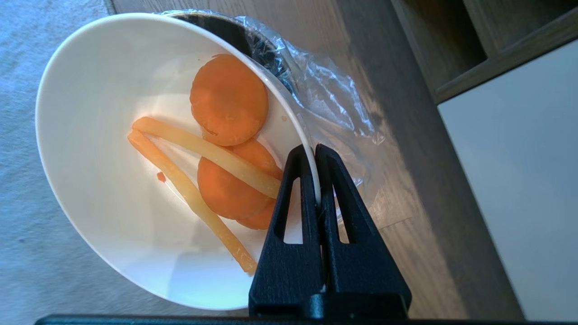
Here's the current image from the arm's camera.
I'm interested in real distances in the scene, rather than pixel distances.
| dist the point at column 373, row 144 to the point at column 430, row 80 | 16.2 cm |
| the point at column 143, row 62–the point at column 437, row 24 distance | 43.0 cm |
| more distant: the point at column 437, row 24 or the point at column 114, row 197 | the point at column 437, row 24 |
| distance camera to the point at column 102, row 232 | 12.8 cm |
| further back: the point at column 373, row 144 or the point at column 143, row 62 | the point at column 373, row 144 |
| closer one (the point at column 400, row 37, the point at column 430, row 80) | the point at column 430, row 80 |
